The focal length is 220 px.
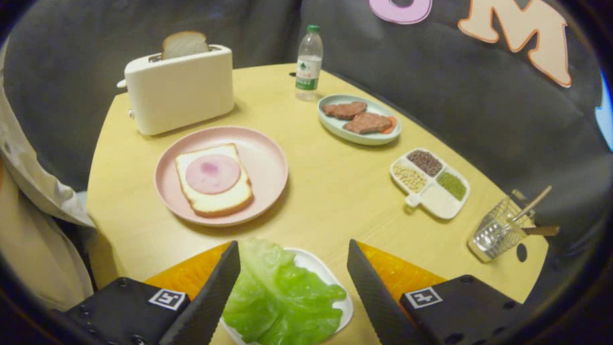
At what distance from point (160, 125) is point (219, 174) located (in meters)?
0.205

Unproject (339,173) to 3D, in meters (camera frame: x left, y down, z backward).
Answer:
(-0.056, 0.003, -0.375)

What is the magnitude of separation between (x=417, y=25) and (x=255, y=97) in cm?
53.4

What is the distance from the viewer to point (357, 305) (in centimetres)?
21.6

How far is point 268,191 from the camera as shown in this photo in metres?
0.306

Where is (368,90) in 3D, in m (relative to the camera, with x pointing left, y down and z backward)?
(-0.228, -0.336, -0.721)

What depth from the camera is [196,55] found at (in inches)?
12.13

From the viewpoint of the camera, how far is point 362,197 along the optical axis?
343mm

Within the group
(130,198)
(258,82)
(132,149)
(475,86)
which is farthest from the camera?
(258,82)

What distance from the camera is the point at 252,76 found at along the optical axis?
2.090ft

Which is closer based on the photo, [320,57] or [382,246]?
[382,246]

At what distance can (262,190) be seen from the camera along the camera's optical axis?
12.14 inches

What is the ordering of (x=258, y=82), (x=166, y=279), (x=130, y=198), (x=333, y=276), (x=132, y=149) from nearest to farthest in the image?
(x=166, y=279) < (x=333, y=276) < (x=130, y=198) < (x=132, y=149) < (x=258, y=82)

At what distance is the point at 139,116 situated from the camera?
0.315m

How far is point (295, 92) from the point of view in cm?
53.9

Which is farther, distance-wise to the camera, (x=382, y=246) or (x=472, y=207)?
(x=472, y=207)

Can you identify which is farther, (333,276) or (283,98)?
(283,98)

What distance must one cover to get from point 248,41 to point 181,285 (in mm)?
992

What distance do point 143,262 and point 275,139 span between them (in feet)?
1.104

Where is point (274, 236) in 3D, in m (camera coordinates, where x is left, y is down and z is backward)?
(0.041, 0.097, -0.273)

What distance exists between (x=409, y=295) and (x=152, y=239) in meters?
0.298

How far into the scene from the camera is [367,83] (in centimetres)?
70.6

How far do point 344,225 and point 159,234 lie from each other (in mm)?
258
